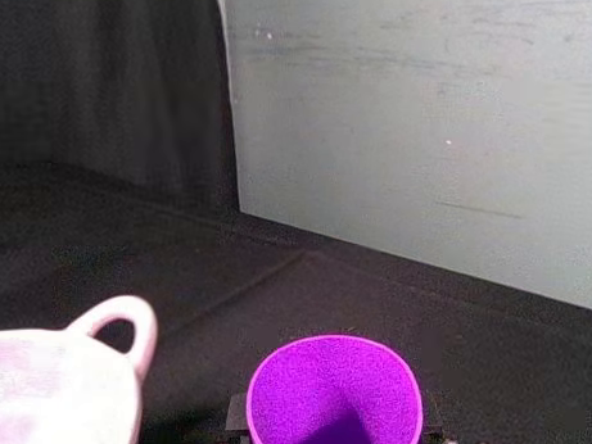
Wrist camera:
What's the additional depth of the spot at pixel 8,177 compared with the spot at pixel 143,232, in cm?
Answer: 20.9 centimetres
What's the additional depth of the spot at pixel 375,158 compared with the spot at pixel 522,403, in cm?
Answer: 49.8 centimetres
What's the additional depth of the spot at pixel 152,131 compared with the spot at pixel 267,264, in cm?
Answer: 46.0 centimetres
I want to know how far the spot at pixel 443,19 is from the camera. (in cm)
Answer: 65.4 centimetres
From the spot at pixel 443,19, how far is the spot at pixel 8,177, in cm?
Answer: 63.9 centimetres
